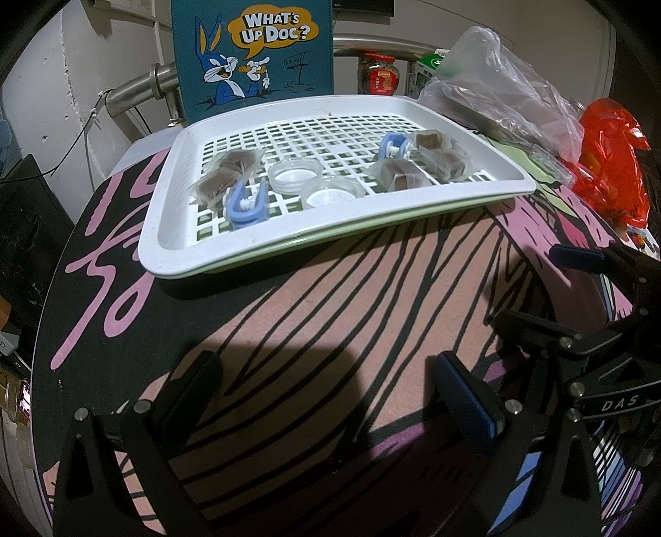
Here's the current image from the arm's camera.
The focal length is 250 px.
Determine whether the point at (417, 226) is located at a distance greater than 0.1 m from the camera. yes
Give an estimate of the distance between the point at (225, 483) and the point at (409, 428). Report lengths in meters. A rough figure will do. 0.08 m
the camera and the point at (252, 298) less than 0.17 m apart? yes
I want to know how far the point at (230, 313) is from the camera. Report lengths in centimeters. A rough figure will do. 13 cm
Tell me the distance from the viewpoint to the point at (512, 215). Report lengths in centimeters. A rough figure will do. 18 cm
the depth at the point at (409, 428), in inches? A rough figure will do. 4 in
